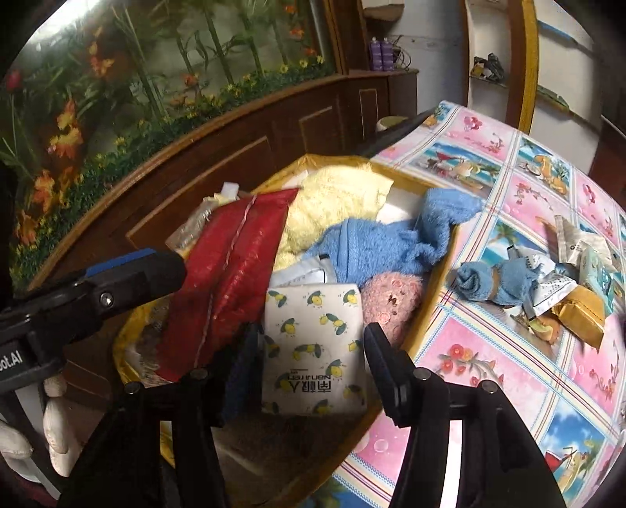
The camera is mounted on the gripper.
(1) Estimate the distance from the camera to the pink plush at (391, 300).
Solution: Along the camera's viewing axis, the pink plush at (391, 300) is 15.3 centimetres out.
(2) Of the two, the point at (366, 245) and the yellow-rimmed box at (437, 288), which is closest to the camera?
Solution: Measured from the camera, the closer of the point at (366, 245) and the yellow-rimmed box at (437, 288) is the yellow-rimmed box at (437, 288).
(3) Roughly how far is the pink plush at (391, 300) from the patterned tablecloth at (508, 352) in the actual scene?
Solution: A straight line from the pink plush at (391, 300) to the patterned tablecloth at (508, 352) would be 11.6 centimetres long.
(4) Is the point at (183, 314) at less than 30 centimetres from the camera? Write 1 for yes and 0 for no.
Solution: 1
